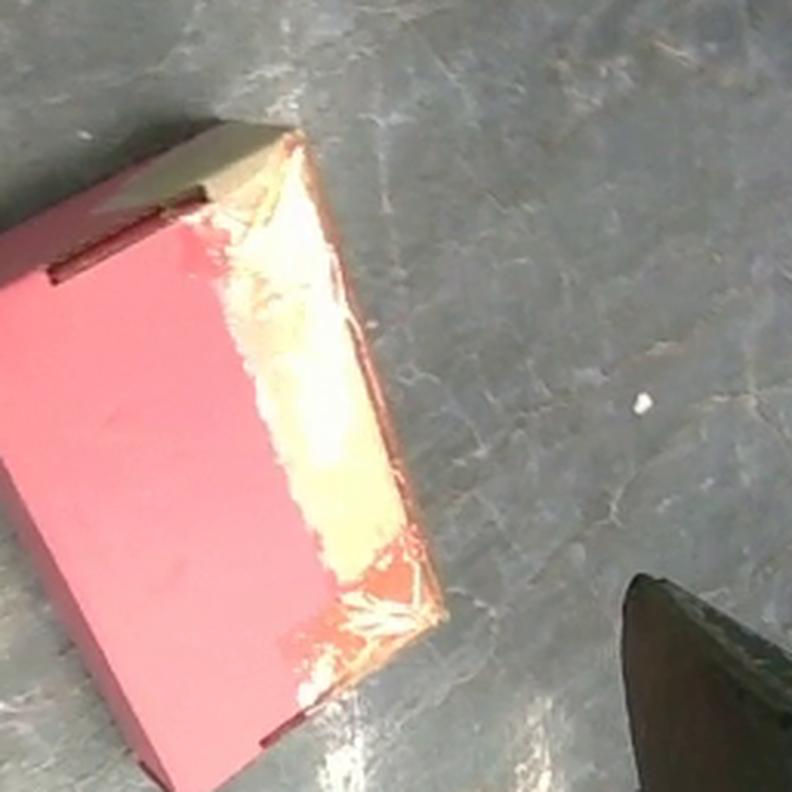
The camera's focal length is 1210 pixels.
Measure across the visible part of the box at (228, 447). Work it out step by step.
Physical size ≈ 8.2 cm
Opposite edges: (30, 553), (371, 372)
Size in pixels = √((371 − 30)² + (553 − 372)²) = 386 px
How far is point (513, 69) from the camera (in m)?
0.298
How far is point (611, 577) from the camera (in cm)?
38.3
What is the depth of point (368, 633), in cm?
28.6
